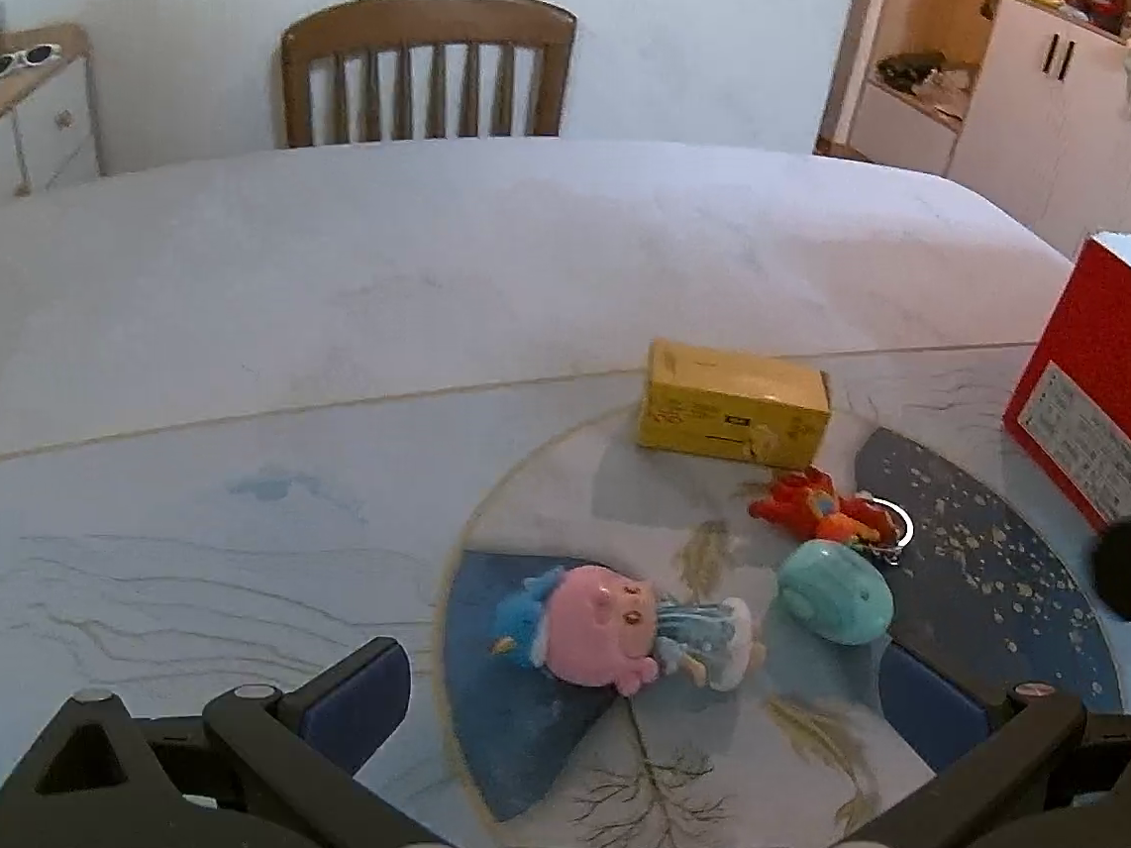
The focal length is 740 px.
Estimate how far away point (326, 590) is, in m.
0.222
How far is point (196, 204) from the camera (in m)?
0.397
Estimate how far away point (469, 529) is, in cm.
25.1
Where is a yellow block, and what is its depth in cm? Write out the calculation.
Position in the image: (705, 403)
Edge pixels: (645, 392), (828, 420)
Apparent span = √((828 − 645)² + (420 − 392)²) = 185 px
Physical span ≈ 7.2 cm
Distance from the camera = focal length × physical span ÷ apparent span = 740 × 7.2 ÷ 185 = 28.8 cm
